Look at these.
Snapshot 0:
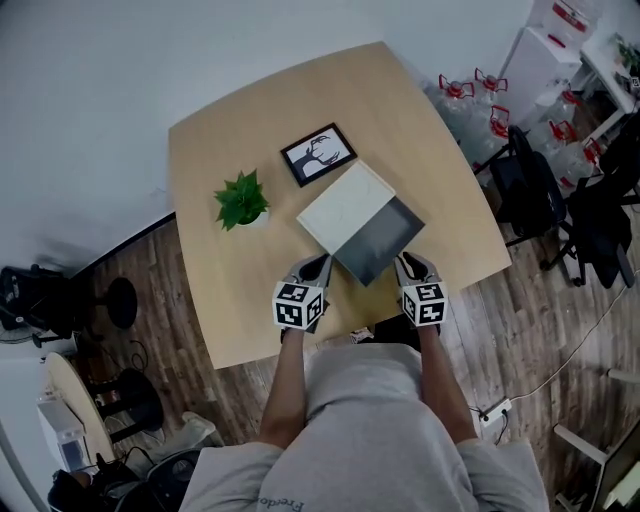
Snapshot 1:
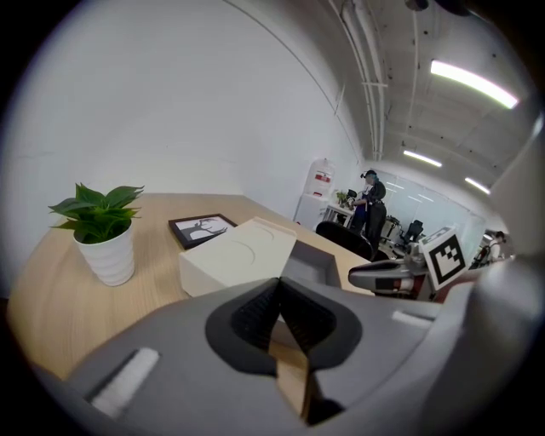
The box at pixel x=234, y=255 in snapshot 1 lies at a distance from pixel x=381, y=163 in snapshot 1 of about 5.15 m.
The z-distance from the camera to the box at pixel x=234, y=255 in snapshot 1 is 0.19 m.
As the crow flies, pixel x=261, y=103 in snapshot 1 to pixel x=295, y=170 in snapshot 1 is 0.74 m.
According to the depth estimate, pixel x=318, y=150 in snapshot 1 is 1.49 m from the camera.
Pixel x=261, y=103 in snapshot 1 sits 0.75 m from the camera.
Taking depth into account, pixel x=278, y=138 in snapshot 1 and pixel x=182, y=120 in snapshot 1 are 0.73 m apart.
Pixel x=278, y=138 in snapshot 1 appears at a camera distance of 0.99 m.
